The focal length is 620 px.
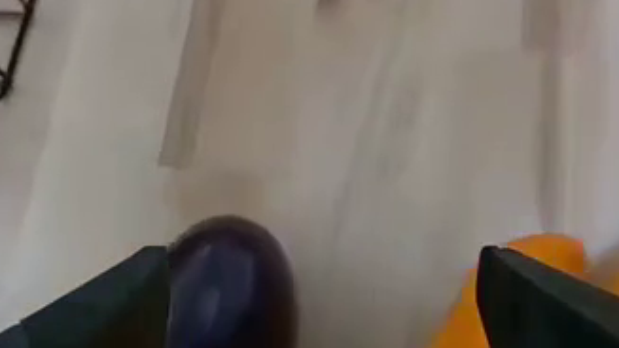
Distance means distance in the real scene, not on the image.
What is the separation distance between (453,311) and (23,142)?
0.504 ft

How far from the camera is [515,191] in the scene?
17.8cm

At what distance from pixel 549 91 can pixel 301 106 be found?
74 mm

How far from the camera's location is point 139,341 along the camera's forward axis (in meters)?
0.09

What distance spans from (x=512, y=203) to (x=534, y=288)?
9.1 centimetres

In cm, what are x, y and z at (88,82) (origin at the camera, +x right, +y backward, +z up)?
(-7.9, -21.2, 3.3)

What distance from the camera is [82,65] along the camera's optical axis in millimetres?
215

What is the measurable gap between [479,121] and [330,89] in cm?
4.6

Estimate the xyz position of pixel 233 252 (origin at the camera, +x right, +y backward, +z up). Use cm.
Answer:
(-2.0, -15.7, -2.0)

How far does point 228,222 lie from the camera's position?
0.548 ft

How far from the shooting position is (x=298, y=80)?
199 mm

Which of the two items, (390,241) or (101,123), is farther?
(101,123)

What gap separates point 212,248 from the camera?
158mm

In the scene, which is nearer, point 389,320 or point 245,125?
point 389,320

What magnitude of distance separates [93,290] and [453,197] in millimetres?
120

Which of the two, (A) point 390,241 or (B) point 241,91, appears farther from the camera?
(B) point 241,91

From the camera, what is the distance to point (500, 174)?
0.18m

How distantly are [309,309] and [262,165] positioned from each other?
47 mm

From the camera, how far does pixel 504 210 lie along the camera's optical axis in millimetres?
177

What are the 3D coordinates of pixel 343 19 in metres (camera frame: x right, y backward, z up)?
(0.011, -0.201, 0.051)

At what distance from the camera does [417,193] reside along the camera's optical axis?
0.598ft
